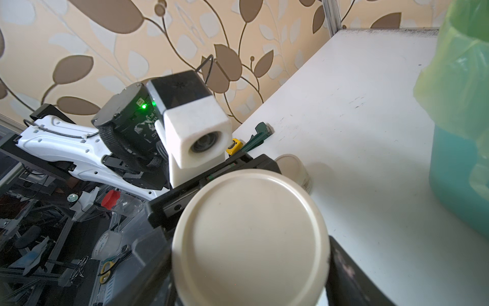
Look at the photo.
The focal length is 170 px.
In 3D, how far are the fingertips from the round beige lid at [250, 252]?
1.3 cm.

